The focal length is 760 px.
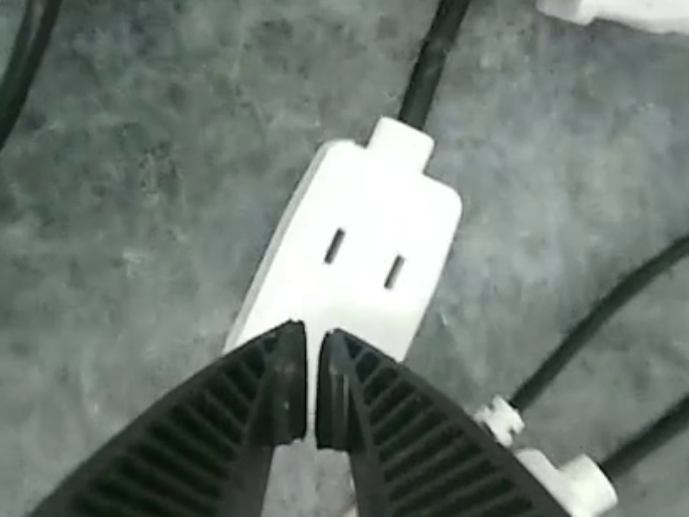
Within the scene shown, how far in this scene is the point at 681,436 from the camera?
172 mm

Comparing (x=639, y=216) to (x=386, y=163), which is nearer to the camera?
(x=386, y=163)

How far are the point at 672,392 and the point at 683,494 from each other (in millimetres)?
26

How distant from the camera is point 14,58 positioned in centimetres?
13.6

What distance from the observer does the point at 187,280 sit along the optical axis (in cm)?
15.6

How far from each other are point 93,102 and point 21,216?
1.05 inches

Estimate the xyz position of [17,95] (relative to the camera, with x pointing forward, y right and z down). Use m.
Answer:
(0.138, -0.058, -0.029)

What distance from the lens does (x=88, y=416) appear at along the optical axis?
163 mm

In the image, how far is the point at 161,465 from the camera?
9.7 cm

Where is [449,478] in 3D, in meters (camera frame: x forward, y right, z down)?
(0.095, 0.013, 0.027)

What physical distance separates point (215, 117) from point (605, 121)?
78mm

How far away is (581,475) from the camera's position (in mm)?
157

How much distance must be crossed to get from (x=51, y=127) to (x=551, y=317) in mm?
108

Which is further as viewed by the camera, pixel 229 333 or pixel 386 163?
pixel 229 333

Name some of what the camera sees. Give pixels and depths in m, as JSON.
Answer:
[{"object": "white two-slot outlet socket", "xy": [356, 251], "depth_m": 0.138}]

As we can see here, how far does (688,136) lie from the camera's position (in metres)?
0.154

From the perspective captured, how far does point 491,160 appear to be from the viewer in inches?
6.03
